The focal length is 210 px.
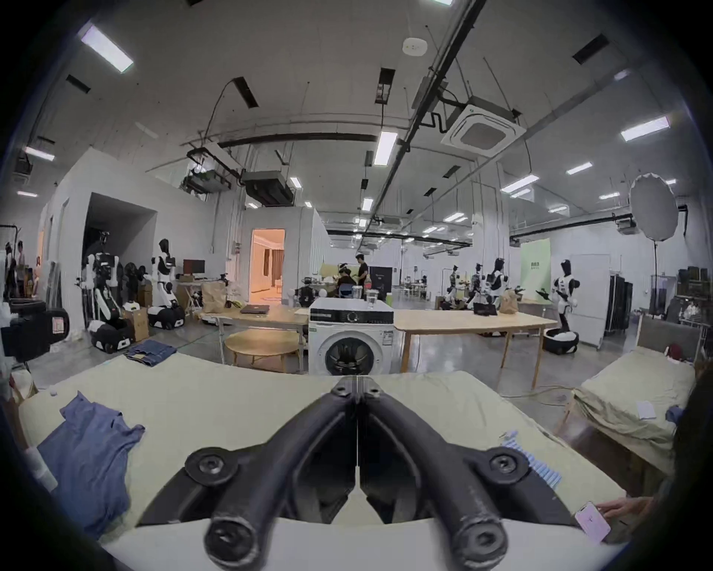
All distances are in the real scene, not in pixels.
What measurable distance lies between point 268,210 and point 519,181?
687.6 centimetres

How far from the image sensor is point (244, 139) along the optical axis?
3.10m

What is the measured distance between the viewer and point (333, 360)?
144.0cm

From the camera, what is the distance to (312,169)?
7248 mm

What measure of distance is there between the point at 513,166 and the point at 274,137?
721.5 cm

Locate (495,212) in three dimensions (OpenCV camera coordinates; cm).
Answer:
(441.2, -230.8, 549.5)

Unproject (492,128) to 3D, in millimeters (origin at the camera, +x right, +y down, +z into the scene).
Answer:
(1900, -2197, 2004)

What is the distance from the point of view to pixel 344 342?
1422mm

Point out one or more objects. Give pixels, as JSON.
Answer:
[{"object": "short-sleeved shirt", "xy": [89, 444]}, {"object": "phone", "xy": [593, 518]}]

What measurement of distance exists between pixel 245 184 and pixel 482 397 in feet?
19.59

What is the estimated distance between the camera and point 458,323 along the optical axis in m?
1.56

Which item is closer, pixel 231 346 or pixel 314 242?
pixel 231 346

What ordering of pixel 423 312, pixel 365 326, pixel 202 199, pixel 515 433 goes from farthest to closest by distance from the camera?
pixel 202 199, pixel 423 312, pixel 365 326, pixel 515 433

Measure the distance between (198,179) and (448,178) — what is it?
8431 millimetres

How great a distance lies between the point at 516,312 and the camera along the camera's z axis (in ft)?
6.71

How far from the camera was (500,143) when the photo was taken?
2.25 m

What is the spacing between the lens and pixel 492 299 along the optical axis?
366.2 centimetres

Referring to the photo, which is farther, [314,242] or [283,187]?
[314,242]
